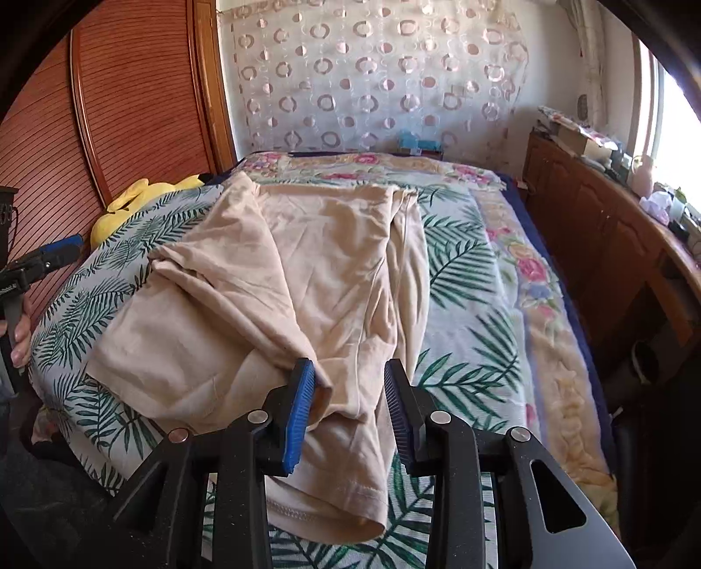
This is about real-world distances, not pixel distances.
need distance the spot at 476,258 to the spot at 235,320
24 cm
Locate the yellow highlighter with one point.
not in this picture
